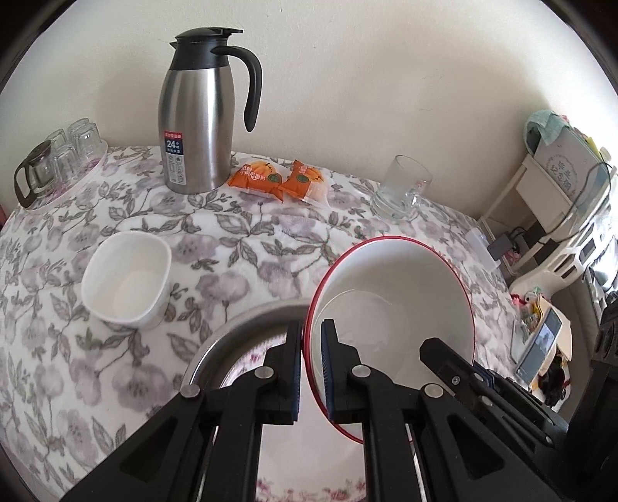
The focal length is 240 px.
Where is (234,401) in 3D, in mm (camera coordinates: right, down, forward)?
(-23, 43, 64)

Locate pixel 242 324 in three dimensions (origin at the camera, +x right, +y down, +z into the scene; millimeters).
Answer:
(-59, 53, 206)

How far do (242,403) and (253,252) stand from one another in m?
0.27

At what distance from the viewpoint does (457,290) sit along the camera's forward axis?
131 mm

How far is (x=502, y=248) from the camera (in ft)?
1.35

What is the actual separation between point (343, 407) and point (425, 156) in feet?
1.95

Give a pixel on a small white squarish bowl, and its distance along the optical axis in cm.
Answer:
(128, 284), 24.4 cm

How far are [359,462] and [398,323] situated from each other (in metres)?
0.17

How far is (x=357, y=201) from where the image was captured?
17.66 inches

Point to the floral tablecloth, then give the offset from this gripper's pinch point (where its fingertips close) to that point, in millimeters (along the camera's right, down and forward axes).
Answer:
(240, 247), offset (-93, -59, 186)

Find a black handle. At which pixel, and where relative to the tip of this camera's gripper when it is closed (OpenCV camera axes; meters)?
(255, 77), offset (-0.068, -0.278, 0.099)

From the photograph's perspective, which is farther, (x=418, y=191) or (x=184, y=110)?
(x=418, y=191)

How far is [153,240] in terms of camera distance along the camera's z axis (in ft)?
0.74

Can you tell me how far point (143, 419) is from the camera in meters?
0.17

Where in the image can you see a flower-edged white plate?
(309, 490)

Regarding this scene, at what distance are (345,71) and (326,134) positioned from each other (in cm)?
15.4

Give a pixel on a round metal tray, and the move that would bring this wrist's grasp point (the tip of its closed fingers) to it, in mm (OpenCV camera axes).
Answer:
[232, 328], offset (-68, 22, 70)

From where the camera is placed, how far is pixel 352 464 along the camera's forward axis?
18.0cm

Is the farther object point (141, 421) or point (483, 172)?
point (483, 172)

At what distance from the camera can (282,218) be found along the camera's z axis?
35.2 centimetres

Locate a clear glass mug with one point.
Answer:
[402, 191]

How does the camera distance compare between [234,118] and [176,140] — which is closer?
[176,140]

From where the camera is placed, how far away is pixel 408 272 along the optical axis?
149 mm
